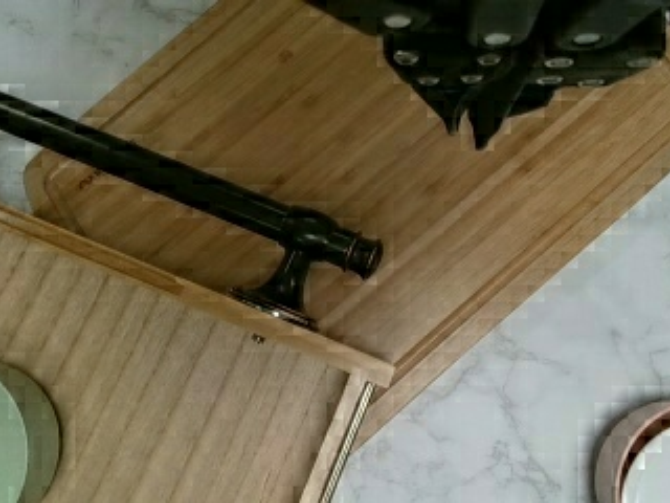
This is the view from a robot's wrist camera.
Between the drawer near (151, 386) and the marble counter near (645, 304), what's the distance? (in mm) Digits only. 327
Please give distance of the surface at (591, 399) from the cutting board near (394, 179). (in mm) Digits only. 196
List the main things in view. drawer with dark handle, cutting board, marble counter, green round item, pinkish round item, black gripper
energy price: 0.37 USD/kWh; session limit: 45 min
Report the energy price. 0.37 USD/kWh
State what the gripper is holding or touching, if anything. The gripper doesn't appear to be holding anything.
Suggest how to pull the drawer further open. grip the dark bar handle and pull gently
